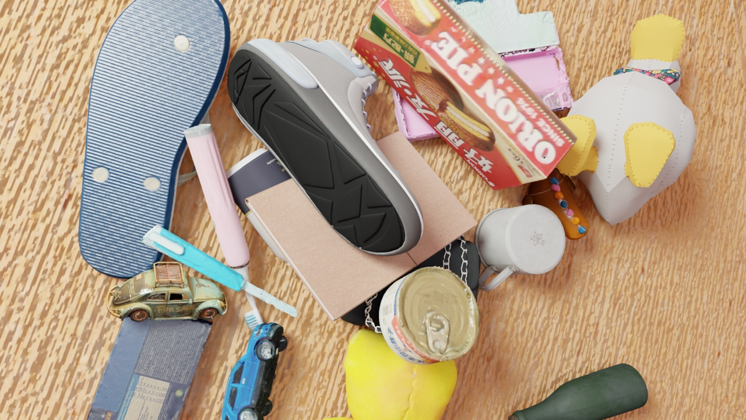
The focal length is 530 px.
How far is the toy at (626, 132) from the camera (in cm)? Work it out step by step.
Opposite edges: (681, 21), (560, 172)
True size parallel to the image plane: about 23.4 cm
Apparent size = sqrt((681 - 560)^2 + (172 - 21)^2) = 193 px
Distance from the camera = focal length * true size / apparent size = 530 * 23.4 / 193 = 64.3 cm
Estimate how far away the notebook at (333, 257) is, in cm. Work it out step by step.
Opposite edges: (288, 262), (430, 167)
True size parallel to the image plane: about 17.5 cm
Apparent size = sqrt((430 - 288)^2 + (262 - 167)^2) = 171 px
Distance from the camera = focal length * true size / apparent size = 530 * 17.5 / 171 = 54.2 cm
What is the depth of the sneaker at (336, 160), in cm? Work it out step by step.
Opposite edges: (245, 42), (416, 244)
True size parallel to the image plane: about 26.8 cm
Apparent size = sqrt((416 - 245)^2 + (244 - 42)^2) = 265 px
Distance from the camera = focal length * true size / apparent size = 530 * 26.8 / 265 = 53.6 cm
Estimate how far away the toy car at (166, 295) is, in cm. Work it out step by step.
Opposite edges: (108, 298), (225, 297)
True size parallel to the image plane: about 11.4 cm
Apparent size = sqrt((225 - 108)^2 + (298 - 297)^2) = 117 px
Distance from the camera = focal length * true size / apparent size = 530 * 11.4 / 117 = 51.6 cm
